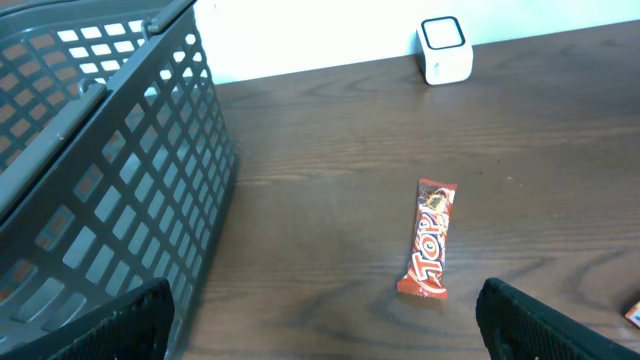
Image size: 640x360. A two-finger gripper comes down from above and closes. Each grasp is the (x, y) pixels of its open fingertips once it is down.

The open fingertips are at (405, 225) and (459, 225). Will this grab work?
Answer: Yes

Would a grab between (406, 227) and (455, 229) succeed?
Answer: Yes

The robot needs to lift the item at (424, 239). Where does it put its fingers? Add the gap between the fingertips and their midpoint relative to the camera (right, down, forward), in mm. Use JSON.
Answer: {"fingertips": [[405, 237], [453, 245]], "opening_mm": 58, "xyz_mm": [133, 76, 404]}

